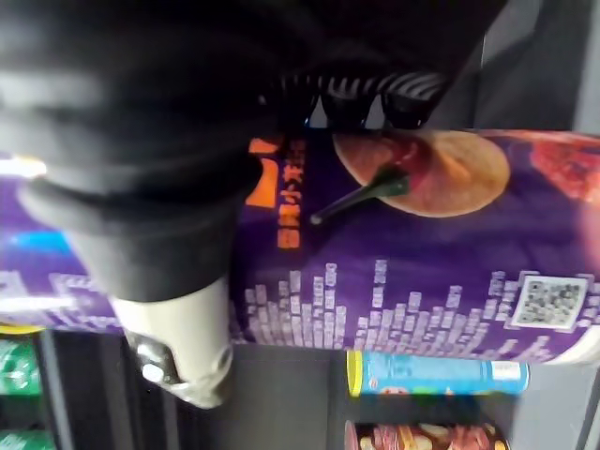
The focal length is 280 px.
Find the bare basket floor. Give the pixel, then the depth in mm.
I can't find the bare basket floor in this picture.

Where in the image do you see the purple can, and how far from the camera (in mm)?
x=423, y=245, 76 millimeters

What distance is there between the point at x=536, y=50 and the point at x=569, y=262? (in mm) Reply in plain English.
A string stretched from the point at x=536, y=50 to the point at x=569, y=262 would measure 396 millimeters.

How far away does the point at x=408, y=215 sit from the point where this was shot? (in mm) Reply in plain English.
The point at x=408, y=215 lies at roughly 77 millimeters from the camera.

